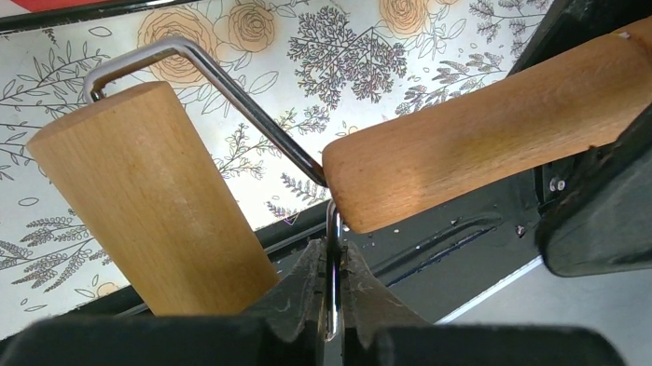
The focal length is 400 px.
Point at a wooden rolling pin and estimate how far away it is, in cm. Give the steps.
Pixel: (559, 109)
Edge pixels: (521, 71), (556, 158)
Span in pixels = √((556 − 521)² + (158 − 71)²) = 94 px
True span ≈ 2.5 cm
Depth = focal length × true span ÷ span in pixels = 400 × 2.5 ÷ 94 = 10.6 cm
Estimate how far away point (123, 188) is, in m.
0.099
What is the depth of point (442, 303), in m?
0.343
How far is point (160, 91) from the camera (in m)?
0.101
